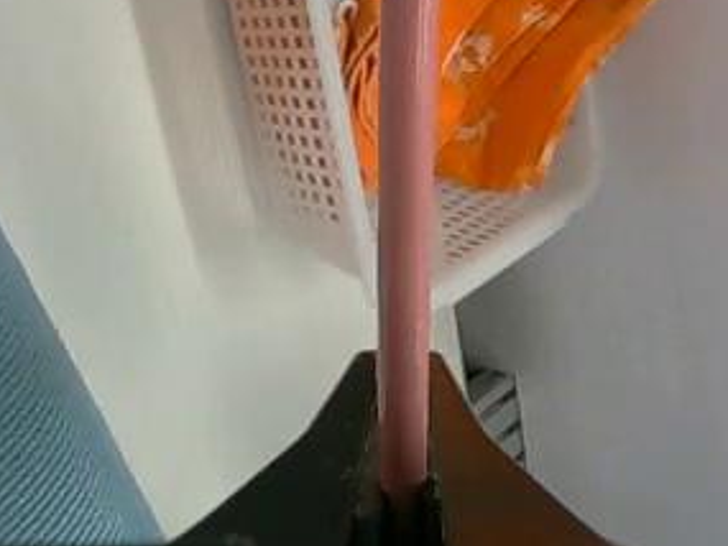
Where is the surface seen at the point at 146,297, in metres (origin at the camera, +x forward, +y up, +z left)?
(0.535, -0.013, 0.115)

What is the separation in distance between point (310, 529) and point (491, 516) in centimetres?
1.6

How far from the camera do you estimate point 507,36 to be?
63.5 centimetres

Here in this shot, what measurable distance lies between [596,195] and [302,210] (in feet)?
0.829

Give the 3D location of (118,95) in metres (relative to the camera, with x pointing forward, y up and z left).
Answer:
(0.510, 0.091, 0.125)

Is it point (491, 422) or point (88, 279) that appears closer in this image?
point (88, 279)

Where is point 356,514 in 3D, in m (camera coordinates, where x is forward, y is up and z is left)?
(0.088, -0.021, 0.001)

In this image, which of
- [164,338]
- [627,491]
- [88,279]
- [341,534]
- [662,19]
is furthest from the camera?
[627,491]

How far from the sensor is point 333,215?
529 mm

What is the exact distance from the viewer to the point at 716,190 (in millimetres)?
654

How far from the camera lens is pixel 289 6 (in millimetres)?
492

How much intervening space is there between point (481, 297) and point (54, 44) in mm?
424

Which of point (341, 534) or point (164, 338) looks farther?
point (164, 338)

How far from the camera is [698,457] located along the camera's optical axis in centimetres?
73.6

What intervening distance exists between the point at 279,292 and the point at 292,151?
0.344 ft

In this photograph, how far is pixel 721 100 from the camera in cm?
63.1

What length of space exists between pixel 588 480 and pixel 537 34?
37.4 cm

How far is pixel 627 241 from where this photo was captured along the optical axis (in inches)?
27.96

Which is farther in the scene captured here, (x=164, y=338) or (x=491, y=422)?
(x=491, y=422)

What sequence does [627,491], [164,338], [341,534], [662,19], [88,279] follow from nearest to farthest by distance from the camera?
[341,534], [88,279], [164,338], [662,19], [627,491]

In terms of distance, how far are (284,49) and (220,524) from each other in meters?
0.447

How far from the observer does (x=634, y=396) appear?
2.471 feet

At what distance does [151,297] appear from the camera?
538 millimetres
